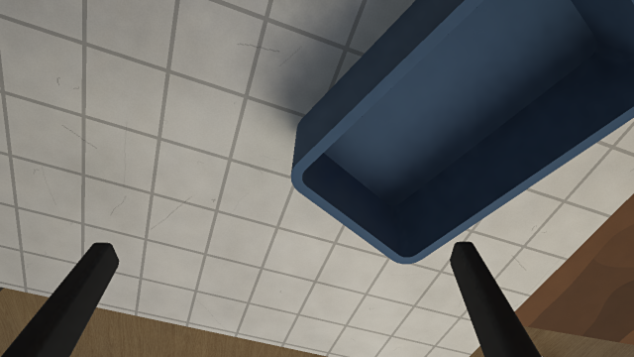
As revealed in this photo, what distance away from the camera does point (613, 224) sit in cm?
26.2

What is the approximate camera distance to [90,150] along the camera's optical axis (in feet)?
0.759

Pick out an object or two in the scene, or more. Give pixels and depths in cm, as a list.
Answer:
- bin (463, 115): 21.3 cm

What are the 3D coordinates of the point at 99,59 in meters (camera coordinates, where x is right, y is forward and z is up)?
(-0.117, 0.200, 0.064)

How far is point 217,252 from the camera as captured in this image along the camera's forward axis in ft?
0.912

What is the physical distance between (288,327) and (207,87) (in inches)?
8.65

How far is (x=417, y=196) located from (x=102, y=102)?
19.7 centimetres

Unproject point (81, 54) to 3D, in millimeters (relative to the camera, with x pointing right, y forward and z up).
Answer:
(-126, 199, 66)

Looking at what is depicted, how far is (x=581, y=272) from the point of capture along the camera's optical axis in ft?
0.945

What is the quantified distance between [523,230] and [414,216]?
9.4cm

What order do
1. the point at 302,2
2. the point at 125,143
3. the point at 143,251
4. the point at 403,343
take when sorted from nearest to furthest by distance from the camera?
the point at 302,2
the point at 125,143
the point at 143,251
the point at 403,343

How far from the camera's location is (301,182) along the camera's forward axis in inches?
7.16

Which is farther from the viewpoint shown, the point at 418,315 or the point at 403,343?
the point at 403,343

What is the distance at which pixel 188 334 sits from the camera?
1.868 metres

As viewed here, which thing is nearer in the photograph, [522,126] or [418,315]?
[522,126]

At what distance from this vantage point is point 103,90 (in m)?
0.210

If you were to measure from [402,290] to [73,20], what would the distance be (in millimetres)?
279

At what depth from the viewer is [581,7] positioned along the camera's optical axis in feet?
0.579
